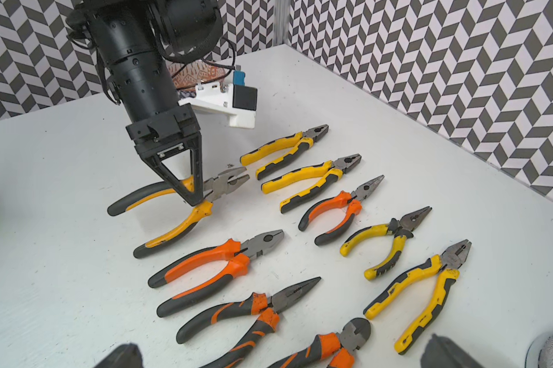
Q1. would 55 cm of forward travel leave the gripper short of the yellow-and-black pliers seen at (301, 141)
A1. No

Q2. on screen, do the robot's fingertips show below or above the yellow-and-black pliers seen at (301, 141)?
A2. In the camera image, the robot's fingertips are below the yellow-and-black pliers seen at (301, 141).

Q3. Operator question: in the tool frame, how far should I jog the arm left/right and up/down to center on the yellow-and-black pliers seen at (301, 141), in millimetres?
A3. Move 65 mm to the right and 75 mm down.

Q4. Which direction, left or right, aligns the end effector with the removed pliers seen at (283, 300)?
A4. Confirmed: right.

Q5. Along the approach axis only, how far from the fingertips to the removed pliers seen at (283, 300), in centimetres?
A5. I'd say 16.8 cm.

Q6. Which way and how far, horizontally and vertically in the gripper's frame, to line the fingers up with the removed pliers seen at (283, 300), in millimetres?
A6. Aligning the claw with the removed pliers seen at (283, 300) in the gripper's frame takes 22 mm to the right and 158 mm down.

